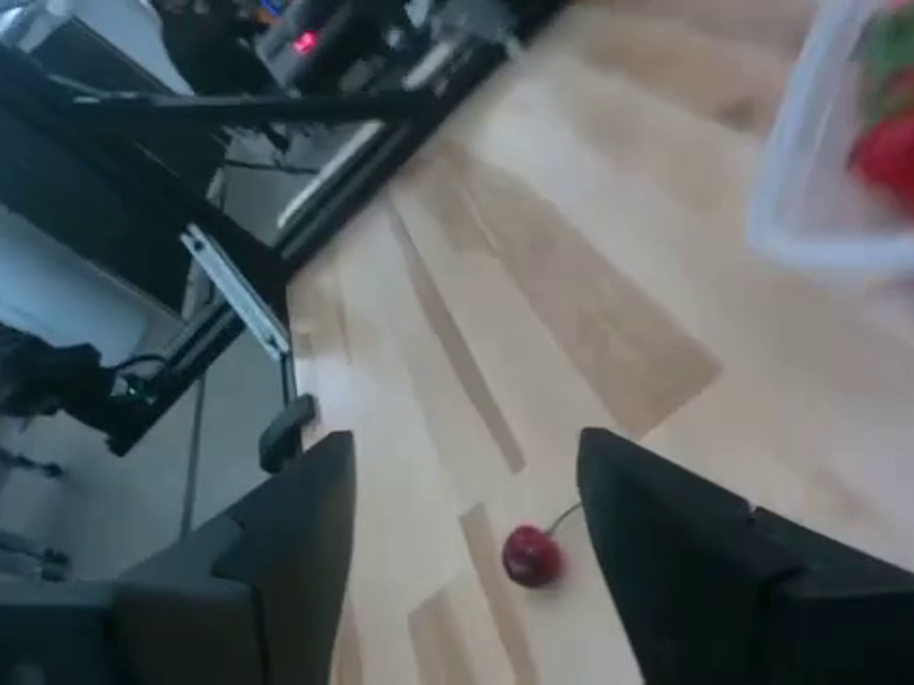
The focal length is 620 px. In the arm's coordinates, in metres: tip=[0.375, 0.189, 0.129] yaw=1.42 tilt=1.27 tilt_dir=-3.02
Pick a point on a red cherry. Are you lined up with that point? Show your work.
Red cherry: at (532, 560)
Where the gripper would land, going straight down: (757, 674)
Error right in the picture ≈ -0.063 m
Error up in the picture ≈ 0.052 m
Picture right, in the arm's axes = (cos(yaw), sin(yaw)) = (cos(1.42), sin(1.42)) = (0.150, 0.989)
Picture up, in the arm's axes = (-sin(yaw), cos(yaw)) = (-0.989, 0.150)
Move = error right * picture right + error up * picture up = -0.063 * (0.150, 0.989) + 0.052 * (-0.989, 0.150) = (-0.061, -0.055) m
Target = tip + move = (0.375, 0.189) + (-0.061, -0.055) = (0.314, 0.134) m
Distance to move = sqrt((-0.061)^2 + (-0.055)^2) = 0.082 m
Lined up (within 0.02 m)? 0.082 >= 0.02, so no
